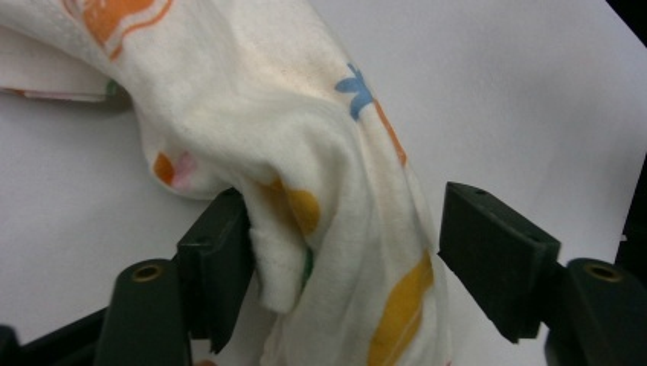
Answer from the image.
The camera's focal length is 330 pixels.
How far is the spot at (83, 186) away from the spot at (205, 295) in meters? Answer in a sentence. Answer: The spot at (205, 295) lies at a distance from the spot at (83, 186) of about 0.080 m.
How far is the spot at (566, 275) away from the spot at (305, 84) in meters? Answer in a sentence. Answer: The spot at (305, 84) lies at a distance from the spot at (566, 275) of about 0.074 m.
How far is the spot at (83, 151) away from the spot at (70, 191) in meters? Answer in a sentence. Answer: The spot at (70, 191) lies at a distance from the spot at (83, 151) of about 0.015 m.
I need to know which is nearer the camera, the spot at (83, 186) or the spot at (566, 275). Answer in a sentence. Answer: Measured from the camera, the closer of the spot at (83, 186) and the spot at (566, 275) is the spot at (566, 275).
